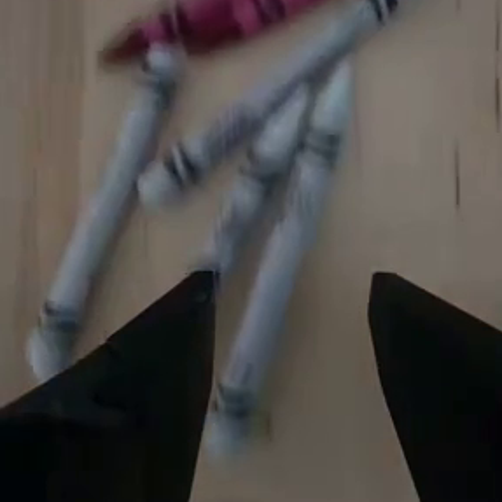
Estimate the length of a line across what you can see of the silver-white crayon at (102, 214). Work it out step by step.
Physical size ≈ 8.3 cm
Opposite edges: (38, 378), (168, 47)
Size in the image = √((168 - 38)² + (378 - 47)²) = 356 px
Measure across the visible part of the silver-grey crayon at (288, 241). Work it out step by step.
Physical size ≈ 9.5 cm
Opposite edges: (217, 453), (348, 65)
Size in the image = √((348 - 217)² + (453 - 65)²) = 410 px
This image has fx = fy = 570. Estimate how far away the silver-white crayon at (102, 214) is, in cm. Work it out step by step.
Distance from the camera = focal length × physical size / size in the image = 570 × 8.3 / 356 = 13.3 cm
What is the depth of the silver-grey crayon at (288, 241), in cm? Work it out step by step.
Distance from the camera = focal length × physical size / size in the image = 570 × 9.5 / 410 = 13.2 cm
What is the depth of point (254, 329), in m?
0.130
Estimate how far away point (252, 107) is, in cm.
13.5
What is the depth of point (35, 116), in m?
0.143
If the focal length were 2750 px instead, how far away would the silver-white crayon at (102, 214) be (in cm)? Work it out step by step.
Distance from the camera = focal length × physical size / size in the image = 2750 × 8.3 / 356 = 64.1 cm
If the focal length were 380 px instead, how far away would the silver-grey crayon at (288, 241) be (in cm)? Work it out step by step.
Distance from the camera = focal length × physical size / size in the image = 380 × 9.5 / 410 = 8.8 cm
